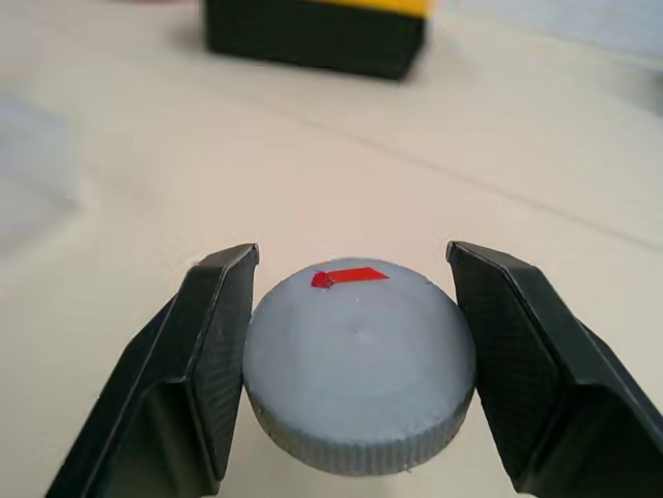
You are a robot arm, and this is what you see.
The point at column 297, row 386: more than 170 millimeters from the lens or not? Nope
depth from camera for the point at column 235, row 405
Give it in mm. 72 millimeters
Estimate the real-world distance between the point at column 513, row 377 and the point at column 387, row 304. Give it in mm. 25 millimeters
